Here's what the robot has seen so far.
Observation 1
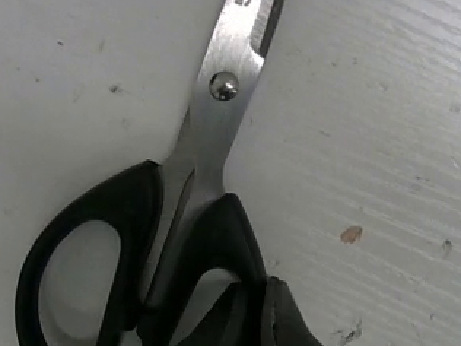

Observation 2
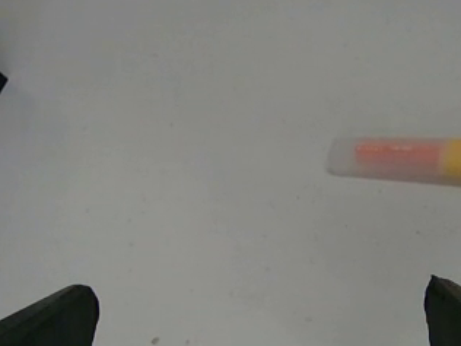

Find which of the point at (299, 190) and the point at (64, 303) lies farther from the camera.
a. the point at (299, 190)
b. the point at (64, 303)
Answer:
a
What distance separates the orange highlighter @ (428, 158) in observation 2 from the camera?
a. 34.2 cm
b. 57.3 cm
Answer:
a
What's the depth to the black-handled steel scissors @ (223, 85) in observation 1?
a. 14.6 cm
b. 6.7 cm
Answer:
a
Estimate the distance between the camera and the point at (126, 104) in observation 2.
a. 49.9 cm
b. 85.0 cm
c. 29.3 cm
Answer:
a
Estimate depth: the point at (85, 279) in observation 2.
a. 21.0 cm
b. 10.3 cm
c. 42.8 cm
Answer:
c
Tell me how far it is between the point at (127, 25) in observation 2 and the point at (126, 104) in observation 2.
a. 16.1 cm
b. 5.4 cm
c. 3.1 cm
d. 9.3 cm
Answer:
d
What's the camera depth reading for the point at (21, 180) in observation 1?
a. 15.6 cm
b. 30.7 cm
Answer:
a
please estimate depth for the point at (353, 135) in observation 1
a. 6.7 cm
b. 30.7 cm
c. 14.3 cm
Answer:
c
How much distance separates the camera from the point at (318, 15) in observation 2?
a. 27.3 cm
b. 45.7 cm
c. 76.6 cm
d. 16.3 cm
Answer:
b
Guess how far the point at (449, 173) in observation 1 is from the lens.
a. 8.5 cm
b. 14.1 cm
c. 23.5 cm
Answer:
b
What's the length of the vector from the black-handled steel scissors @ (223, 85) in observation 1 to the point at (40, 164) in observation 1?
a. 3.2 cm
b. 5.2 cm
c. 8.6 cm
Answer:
b
